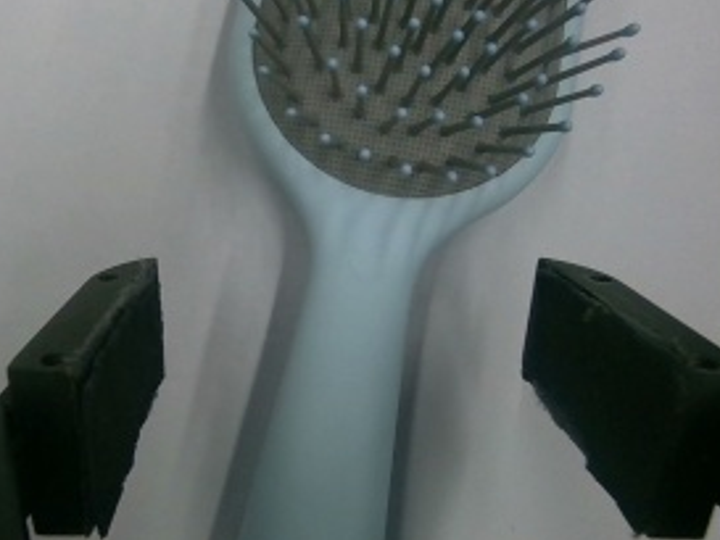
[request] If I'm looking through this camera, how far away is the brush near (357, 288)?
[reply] Depth: 0.099 meters.
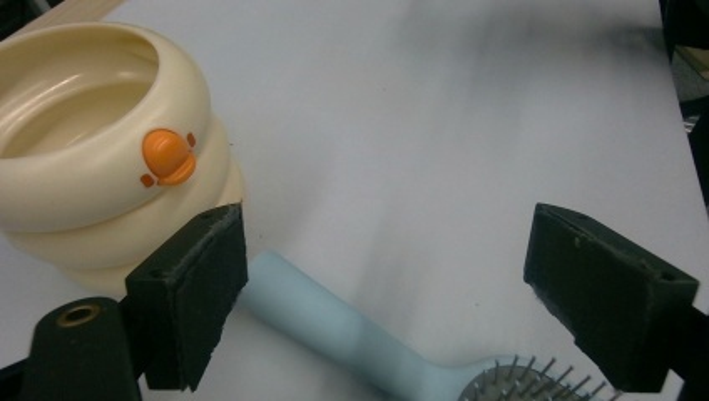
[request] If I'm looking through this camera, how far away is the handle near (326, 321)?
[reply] Depth: 0.167 meters.
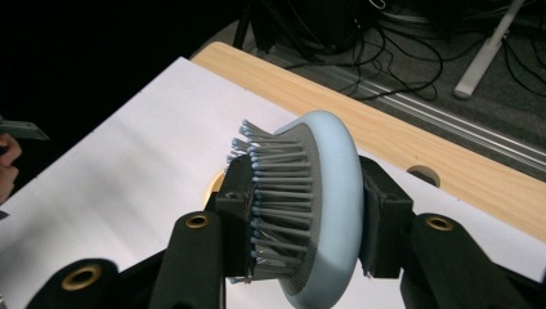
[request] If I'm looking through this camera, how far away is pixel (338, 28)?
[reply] Depth: 1.420 meters.
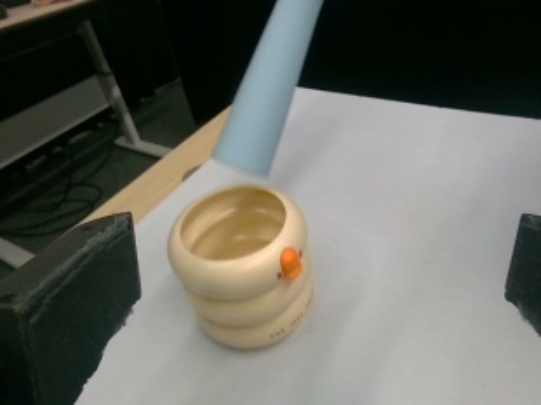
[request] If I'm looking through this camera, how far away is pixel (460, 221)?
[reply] Depth: 0.376 meters.
